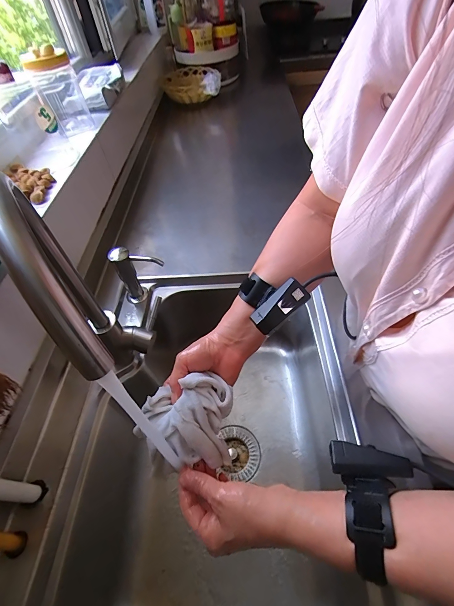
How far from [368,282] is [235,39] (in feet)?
4.798

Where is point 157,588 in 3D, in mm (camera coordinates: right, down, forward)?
(-113, 467, 488)

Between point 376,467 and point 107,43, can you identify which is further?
point 107,43

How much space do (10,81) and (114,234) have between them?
1.009 feet

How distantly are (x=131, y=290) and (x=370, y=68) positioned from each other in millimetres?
527

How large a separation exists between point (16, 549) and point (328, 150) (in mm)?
577

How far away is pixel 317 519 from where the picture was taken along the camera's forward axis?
0.867ft

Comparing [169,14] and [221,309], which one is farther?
[169,14]

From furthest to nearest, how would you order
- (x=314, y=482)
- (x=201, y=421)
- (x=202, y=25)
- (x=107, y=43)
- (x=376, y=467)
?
(x=202, y=25), (x=107, y=43), (x=314, y=482), (x=201, y=421), (x=376, y=467)

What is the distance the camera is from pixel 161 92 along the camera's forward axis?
119.8 centimetres

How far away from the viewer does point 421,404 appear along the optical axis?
0.226m

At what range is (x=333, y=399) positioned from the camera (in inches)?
18.34

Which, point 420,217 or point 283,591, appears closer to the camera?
point 420,217

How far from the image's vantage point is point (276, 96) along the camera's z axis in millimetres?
1326

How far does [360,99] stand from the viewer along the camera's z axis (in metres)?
0.242

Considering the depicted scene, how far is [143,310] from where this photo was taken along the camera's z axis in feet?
1.966

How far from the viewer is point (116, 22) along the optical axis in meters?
1.110

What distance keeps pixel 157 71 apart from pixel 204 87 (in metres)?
0.212

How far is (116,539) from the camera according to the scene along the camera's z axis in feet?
1.630

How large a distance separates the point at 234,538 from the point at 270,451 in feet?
1.100

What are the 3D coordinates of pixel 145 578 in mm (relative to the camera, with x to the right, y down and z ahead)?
(-136, 456, 495)

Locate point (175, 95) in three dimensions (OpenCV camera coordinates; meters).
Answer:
(-0.198, -0.796, 1.145)

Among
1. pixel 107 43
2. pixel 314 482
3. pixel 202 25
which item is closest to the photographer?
pixel 314 482
